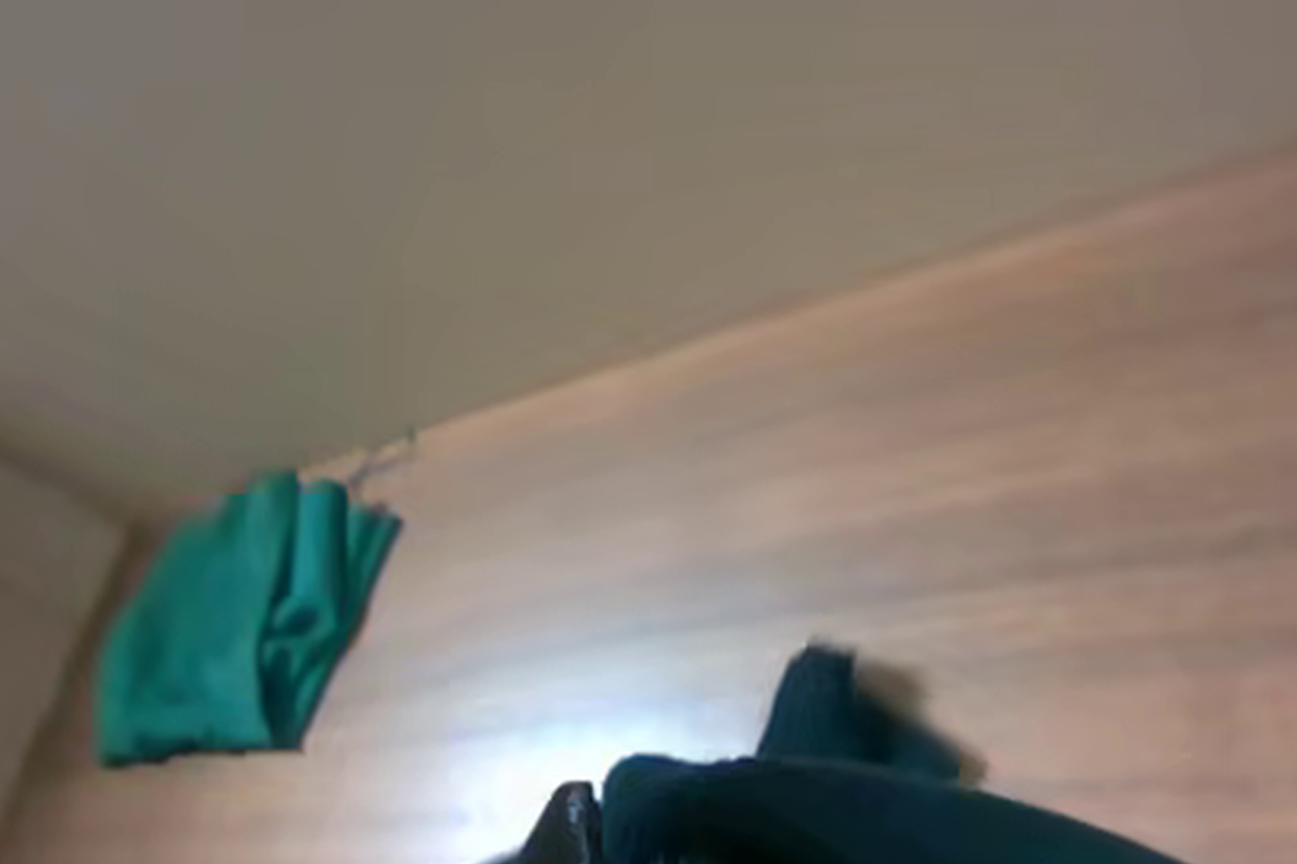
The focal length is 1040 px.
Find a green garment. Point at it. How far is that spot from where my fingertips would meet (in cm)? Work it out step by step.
Where the fingertips would meet: at (640, 833), depth ≈ 9.5 cm
Green garment: at (240, 620), depth ≈ 80.1 cm
Forward = object depth - fingertip depth = 80.1 - 9.5 = 70.6 cm
Right of the fingertips ≈ -31.2 cm
Down from the fingertips ≈ 9.5 cm
Straight-line distance = √(forward² + right² + down²) = √(70.6² + (-31.2)² + 9.5²) = 77.8 cm
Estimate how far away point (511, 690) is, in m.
0.655
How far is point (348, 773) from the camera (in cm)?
70.0
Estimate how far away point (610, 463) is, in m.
0.717
